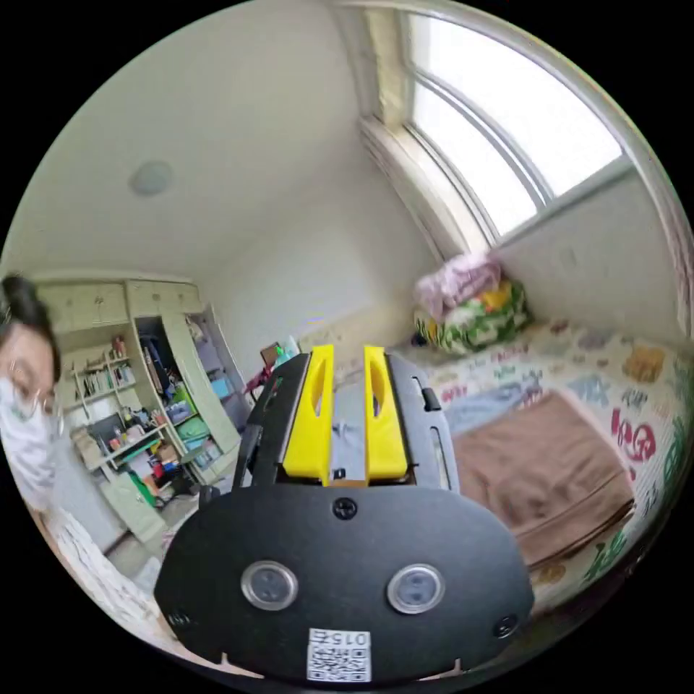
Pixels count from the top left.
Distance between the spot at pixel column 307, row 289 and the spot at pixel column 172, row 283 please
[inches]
133 in
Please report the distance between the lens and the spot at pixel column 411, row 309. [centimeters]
360 cm
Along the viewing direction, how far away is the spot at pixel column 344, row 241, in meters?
3.58 m
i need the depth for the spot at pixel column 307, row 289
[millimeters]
3860 mm
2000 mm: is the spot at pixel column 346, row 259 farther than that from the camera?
Yes
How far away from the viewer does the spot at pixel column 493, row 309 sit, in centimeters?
179 cm
